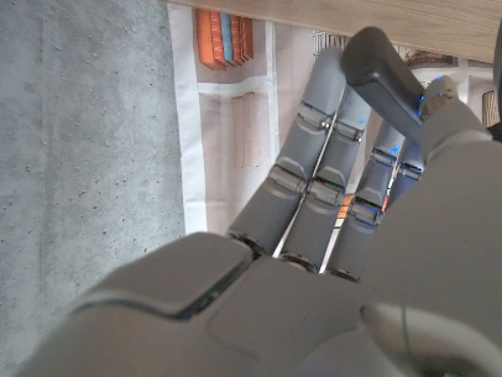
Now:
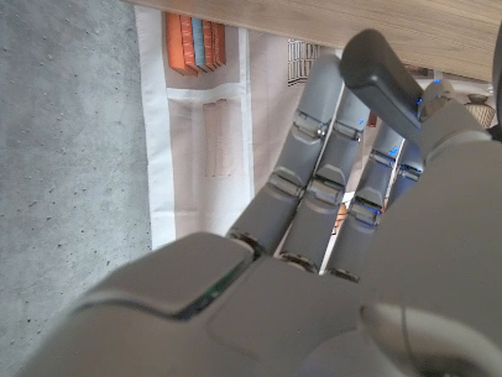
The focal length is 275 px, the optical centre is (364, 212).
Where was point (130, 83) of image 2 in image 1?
[163, 79]
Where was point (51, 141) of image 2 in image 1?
[96, 135]
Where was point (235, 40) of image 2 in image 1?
[262, 33]
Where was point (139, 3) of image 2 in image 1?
[171, 0]
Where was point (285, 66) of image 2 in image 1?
[309, 58]
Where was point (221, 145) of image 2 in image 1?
[249, 137]
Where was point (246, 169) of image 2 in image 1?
[273, 161]
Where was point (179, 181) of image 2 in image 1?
[210, 172]
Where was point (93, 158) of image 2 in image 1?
[132, 151]
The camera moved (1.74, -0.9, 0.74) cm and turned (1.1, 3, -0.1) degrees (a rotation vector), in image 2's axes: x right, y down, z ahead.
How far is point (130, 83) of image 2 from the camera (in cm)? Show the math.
Match in image 1: (163, 79)
Lens distortion: small, but non-square pixels can throw off triangulation
Estimated depth ≈ 53.2 cm
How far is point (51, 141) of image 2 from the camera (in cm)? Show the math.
Match in image 1: (96, 135)
Lens distortion: small, but non-square pixels can throw off triangulation
Estimated depth ≈ 41.0 cm
